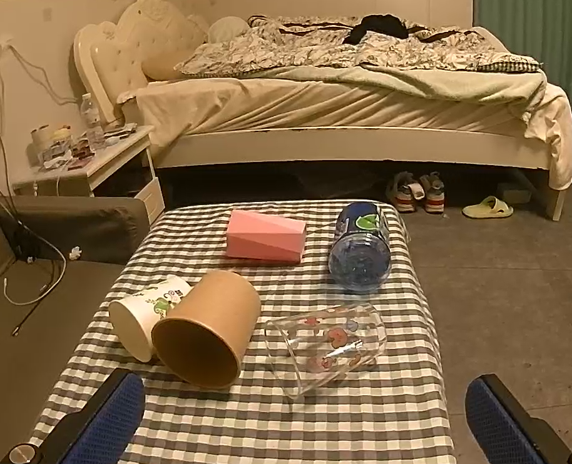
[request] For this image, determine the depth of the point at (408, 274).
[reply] 0.46 meters
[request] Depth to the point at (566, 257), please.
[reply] 1.24 meters
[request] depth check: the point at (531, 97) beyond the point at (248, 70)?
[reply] no
